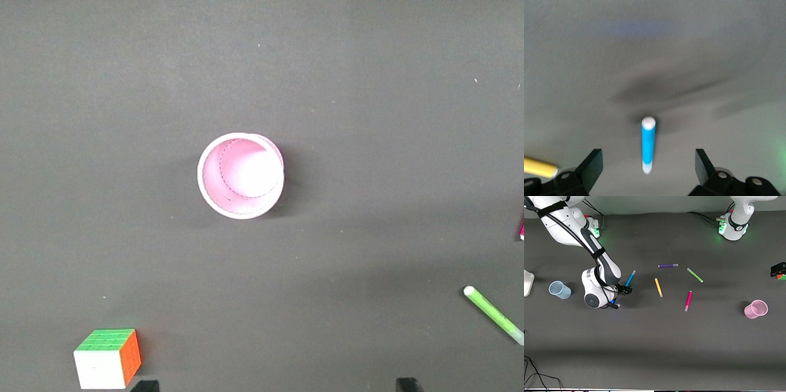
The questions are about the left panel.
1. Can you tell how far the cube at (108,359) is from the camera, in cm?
Looks like 53.3 cm.
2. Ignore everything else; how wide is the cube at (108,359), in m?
Something like 0.089 m.
